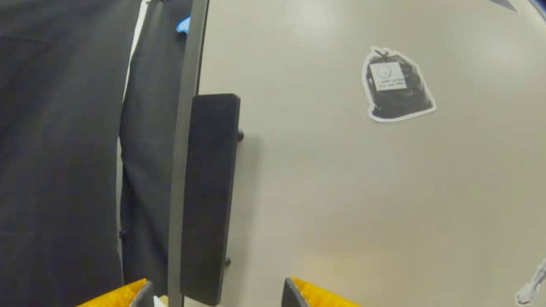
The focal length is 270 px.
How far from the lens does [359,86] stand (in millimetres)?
128

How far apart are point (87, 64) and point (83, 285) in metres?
0.827

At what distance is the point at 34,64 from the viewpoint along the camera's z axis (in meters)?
0.604

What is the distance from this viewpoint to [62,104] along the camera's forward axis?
61.1 centimetres

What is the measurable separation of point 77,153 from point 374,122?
766mm

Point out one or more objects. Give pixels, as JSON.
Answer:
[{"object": "black vertical handle", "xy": [210, 197]}]

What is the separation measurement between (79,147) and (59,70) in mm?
351

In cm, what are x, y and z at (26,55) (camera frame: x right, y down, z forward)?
(-86.2, -47.6, 57.9)

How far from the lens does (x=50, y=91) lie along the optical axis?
60.8cm

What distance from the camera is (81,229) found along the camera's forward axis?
577 millimetres

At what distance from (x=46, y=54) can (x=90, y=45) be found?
0.193 metres

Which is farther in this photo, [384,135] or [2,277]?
[2,277]

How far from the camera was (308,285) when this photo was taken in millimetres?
115

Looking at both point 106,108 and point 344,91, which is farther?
point 106,108

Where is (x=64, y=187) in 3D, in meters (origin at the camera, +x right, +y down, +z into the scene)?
(-0.582, 0.094, 0.562)

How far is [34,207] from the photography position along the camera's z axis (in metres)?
0.519

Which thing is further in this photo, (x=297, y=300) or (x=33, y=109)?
(x=33, y=109)

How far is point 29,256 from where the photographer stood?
1.555ft
